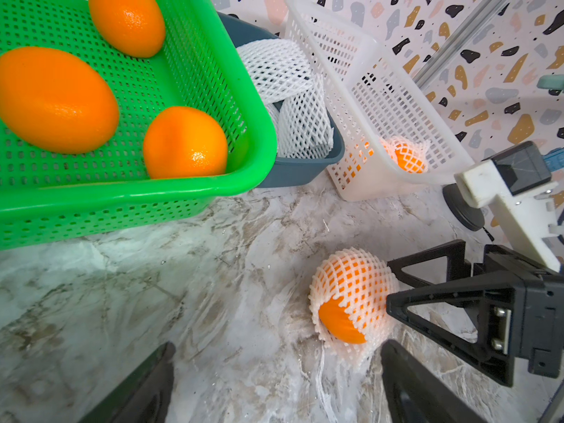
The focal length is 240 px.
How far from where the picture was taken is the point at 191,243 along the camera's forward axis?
8.63 inches

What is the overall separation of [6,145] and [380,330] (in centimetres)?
33.7

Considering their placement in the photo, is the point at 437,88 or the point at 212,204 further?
the point at 437,88

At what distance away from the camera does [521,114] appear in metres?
0.561

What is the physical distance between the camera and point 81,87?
180 mm

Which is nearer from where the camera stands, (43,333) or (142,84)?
(43,333)

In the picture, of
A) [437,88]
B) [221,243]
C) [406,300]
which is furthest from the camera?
[437,88]

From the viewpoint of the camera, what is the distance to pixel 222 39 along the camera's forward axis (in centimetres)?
22.7

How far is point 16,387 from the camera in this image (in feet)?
0.425

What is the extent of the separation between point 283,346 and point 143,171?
0.669ft

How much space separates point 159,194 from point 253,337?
0.143 metres

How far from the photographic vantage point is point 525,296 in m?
0.140

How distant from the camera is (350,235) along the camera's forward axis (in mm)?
330

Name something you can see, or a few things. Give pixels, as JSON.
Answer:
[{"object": "foam net", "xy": [355, 270]}]

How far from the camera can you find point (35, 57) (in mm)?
168

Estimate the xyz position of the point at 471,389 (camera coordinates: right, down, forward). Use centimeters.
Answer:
(23.8, 21.0, 29.7)

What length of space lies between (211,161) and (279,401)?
192 millimetres

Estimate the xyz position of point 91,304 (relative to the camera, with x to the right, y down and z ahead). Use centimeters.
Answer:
(-13.6, 6.2, 16.4)
